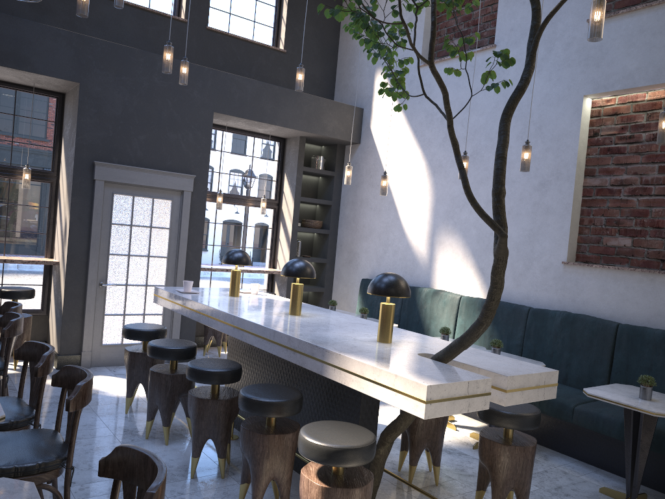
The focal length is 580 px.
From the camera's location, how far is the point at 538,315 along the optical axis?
18.2 ft

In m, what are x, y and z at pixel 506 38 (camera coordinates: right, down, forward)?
(1.89, -2.34, 6.23)

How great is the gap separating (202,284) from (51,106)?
111 inches

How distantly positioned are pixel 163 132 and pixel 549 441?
16.6ft

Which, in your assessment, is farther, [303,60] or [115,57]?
[303,60]

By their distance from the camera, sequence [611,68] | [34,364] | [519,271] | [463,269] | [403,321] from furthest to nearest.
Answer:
[403,321] → [463,269] → [519,271] → [611,68] → [34,364]

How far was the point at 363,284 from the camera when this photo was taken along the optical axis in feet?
25.3

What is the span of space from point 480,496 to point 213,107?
204 inches

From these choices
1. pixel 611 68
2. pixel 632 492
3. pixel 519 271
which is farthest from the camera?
pixel 519 271

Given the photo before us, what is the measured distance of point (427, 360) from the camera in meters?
3.00

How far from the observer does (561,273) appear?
18.2 ft

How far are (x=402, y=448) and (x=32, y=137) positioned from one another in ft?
17.2

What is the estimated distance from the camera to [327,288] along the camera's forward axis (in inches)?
334

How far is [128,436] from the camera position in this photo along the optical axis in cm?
438

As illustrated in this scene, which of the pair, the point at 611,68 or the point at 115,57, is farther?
the point at 115,57

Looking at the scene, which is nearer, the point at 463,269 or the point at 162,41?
the point at 463,269

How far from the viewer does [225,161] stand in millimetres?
7812

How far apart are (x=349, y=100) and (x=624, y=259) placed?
15.2 feet

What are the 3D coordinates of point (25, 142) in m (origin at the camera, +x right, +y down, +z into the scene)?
(-3.41, -1.25, 6.40)

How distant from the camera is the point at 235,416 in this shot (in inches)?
151

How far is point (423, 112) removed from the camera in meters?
7.20

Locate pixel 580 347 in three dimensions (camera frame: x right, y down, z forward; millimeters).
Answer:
(2224, 832, 5156)

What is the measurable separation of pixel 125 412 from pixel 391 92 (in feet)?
11.3
